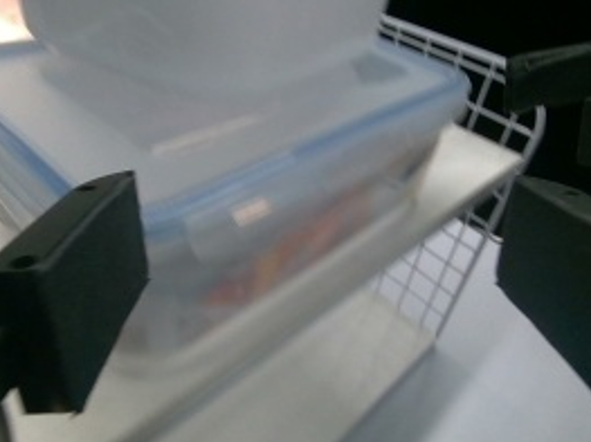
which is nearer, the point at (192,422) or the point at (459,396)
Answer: the point at (192,422)
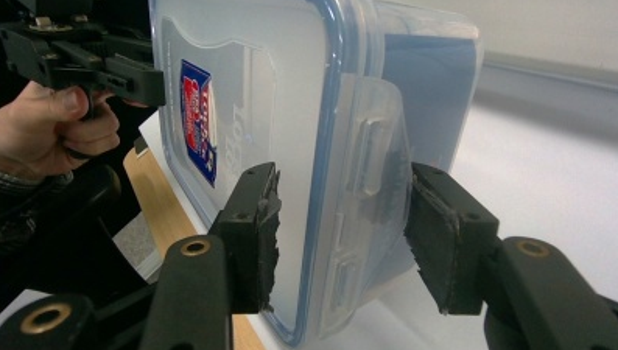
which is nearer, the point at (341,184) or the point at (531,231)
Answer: the point at (341,184)
